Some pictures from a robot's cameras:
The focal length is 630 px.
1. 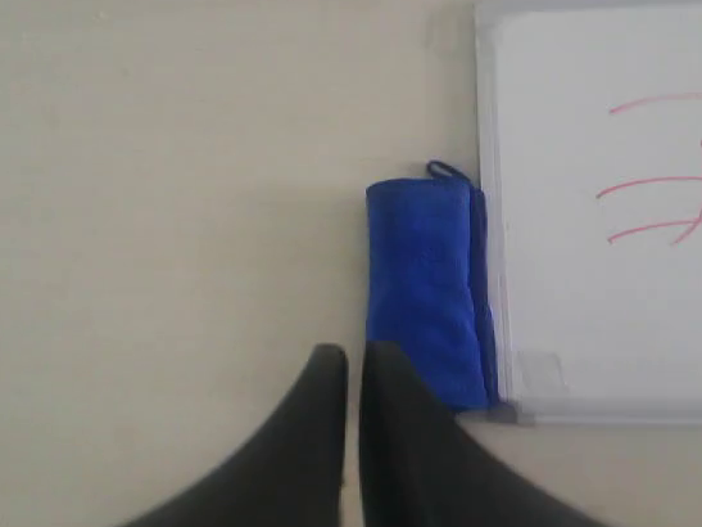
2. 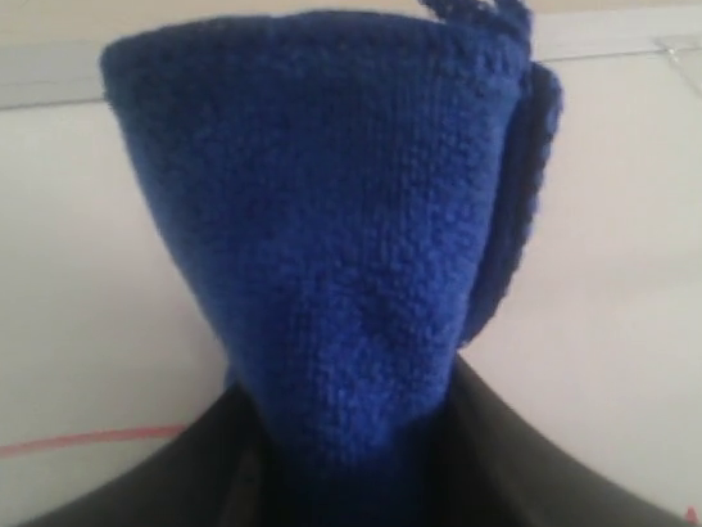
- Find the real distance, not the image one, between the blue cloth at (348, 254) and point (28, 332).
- 91 mm
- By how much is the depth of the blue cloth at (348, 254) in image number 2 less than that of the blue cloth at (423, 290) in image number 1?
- 302 mm
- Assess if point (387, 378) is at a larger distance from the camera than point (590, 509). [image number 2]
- Yes
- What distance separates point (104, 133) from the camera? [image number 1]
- 482 mm
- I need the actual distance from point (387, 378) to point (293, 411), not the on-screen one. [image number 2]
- 14 mm
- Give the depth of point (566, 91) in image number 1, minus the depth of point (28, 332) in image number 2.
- 298 mm
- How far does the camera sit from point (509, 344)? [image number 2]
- 159 mm
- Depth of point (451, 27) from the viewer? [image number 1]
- 464 mm
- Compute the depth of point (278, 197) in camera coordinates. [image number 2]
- 81 mm
